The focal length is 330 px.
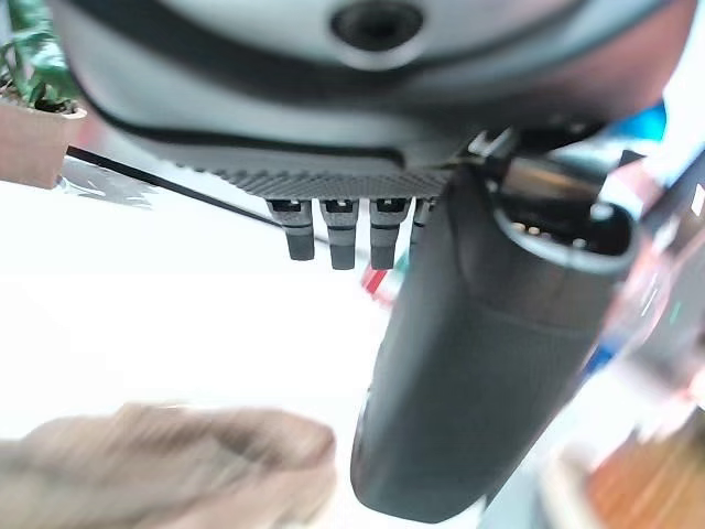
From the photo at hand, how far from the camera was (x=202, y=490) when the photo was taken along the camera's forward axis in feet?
0.46

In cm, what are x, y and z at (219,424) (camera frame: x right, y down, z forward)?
(-7.0, 6.9, 15.9)

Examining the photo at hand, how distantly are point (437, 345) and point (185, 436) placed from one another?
14.6 cm

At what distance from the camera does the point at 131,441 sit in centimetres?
17.5

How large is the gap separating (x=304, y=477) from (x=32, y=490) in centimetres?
11.5

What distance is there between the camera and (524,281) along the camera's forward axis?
4.7 centimetres

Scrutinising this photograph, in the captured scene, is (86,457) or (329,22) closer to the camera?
(329,22)

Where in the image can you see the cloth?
(166, 468)

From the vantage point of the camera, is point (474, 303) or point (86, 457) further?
point (86, 457)

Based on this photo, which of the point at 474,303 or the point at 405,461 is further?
the point at 405,461

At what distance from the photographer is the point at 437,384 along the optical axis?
0.193ft

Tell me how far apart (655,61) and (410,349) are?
0.06 meters

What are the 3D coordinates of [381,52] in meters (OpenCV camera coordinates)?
(0.002, -0.029, 0.043)

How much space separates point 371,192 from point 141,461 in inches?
7.18

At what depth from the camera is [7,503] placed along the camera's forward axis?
0.13 metres

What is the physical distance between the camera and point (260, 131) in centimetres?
5.4

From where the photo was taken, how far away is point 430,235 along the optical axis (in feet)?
0.20

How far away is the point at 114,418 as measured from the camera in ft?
0.59
